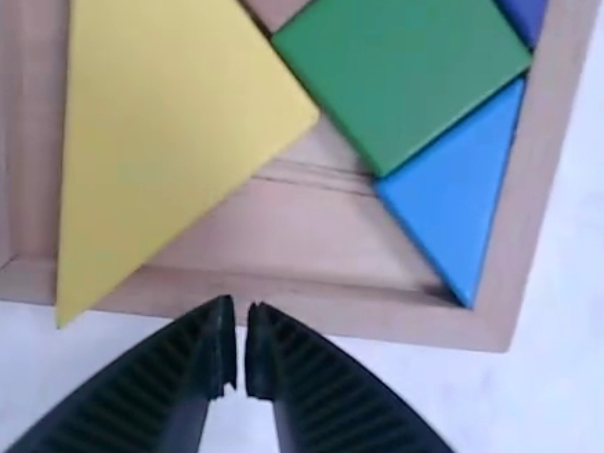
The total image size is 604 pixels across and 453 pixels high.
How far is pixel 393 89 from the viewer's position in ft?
0.404

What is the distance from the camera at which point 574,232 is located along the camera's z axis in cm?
14.0

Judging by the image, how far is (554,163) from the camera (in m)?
0.131

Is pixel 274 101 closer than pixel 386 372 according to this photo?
Yes

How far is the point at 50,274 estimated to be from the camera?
5.32 inches

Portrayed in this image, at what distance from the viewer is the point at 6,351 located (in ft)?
0.477

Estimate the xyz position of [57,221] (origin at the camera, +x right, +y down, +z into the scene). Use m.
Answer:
(-0.054, -0.001, 0.135)

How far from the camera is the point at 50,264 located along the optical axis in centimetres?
13.5

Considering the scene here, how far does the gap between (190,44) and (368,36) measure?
34 millimetres

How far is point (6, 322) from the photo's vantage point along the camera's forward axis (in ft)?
0.470

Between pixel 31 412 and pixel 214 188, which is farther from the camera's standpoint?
pixel 31 412

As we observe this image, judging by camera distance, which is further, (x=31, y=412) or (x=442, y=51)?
(x=31, y=412)

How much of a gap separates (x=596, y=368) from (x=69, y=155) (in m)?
0.127

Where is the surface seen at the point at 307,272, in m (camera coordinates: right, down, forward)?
(0.001, 0.010, 0.140)

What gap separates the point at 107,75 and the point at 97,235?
1.25 inches

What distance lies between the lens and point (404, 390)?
0.151m

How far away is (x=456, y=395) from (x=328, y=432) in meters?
0.070

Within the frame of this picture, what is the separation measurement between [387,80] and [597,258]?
2.49 inches

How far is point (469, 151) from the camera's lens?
0.128 m

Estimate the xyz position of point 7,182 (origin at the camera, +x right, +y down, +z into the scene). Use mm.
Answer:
(-63, -9, 130)
